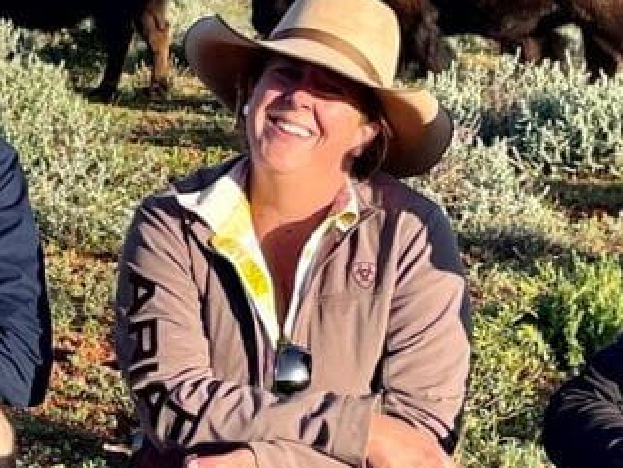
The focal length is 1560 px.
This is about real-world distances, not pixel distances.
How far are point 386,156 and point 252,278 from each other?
0.46 metres

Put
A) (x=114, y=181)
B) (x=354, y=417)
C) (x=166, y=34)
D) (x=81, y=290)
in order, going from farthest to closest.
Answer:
(x=166, y=34), (x=114, y=181), (x=81, y=290), (x=354, y=417)

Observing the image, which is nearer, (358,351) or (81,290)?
(358,351)

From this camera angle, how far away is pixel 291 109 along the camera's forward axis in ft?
10.1

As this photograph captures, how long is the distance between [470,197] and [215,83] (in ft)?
13.2

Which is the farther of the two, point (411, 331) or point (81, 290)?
point (81, 290)

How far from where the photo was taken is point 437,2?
12.1m

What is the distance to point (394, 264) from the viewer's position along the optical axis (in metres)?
3.04

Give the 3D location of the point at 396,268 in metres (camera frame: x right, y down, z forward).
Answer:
(0.16, 0.07, 3.05)

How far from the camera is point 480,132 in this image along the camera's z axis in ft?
30.6

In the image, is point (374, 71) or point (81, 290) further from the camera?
point (81, 290)

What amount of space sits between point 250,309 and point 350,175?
394 millimetres

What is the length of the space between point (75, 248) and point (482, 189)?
79.0 inches

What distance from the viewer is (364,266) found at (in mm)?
3046

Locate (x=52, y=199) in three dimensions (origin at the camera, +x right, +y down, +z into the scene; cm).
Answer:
(-116, -15, 696)

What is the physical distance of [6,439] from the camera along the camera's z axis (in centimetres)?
310

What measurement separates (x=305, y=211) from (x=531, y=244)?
3817mm

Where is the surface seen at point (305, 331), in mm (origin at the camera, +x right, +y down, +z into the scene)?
(-12, 190, 3037)

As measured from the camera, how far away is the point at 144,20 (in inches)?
494

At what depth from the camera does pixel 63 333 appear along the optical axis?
5537 millimetres

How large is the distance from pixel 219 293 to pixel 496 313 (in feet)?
9.36

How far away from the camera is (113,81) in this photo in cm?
1165

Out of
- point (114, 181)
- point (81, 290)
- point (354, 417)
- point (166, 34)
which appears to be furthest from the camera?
point (166, 34)
